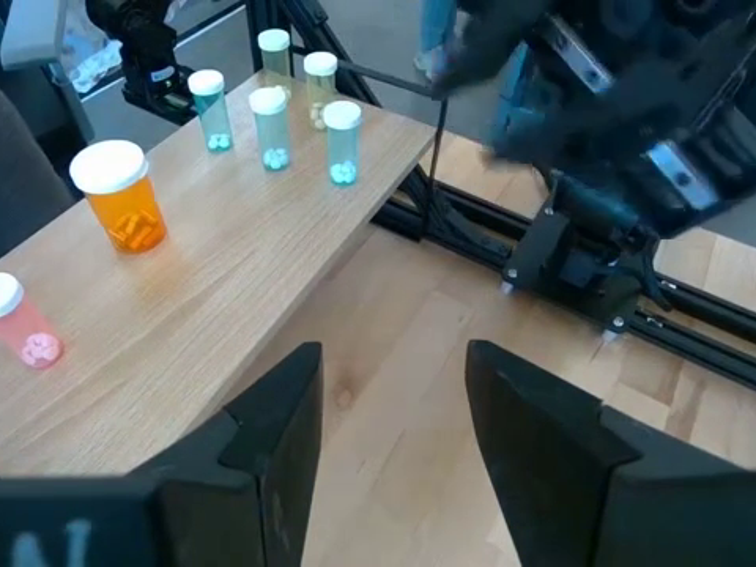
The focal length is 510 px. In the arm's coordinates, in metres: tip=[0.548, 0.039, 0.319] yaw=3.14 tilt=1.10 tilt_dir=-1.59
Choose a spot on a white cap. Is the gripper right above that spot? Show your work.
White cap: pixel (107, 164)
Spot straight below the gripper: below the image
Gap right in the image ~ -0.162 m
Gap up in the image ~ 0.207 m
Image right, in the arm's axes = (cos(yaw), sin(yaw)) = (cos(3.14), sin(3.14)) = (-1.000, 0.002)
Image up, in the arm's axes = (-sin(yaw), cos(yaw)) = (-0.002, -1.000)
Move = gap right * image right + gap up * image up = -0.162 * (-1.000, 0.002) + 0.207 * (-0.002, -1.000) = (0.162, -0.207) m
Goal = tip + move = (0.548, 0.039) + (0.162, -0.207) = (0.710, -0.168) m
Distance to move = sqrt(0.162**2 + (-0.207)**2) = 0.263 m
Lined up (within 0.02 m)? 0.263 >= 0.02, so no
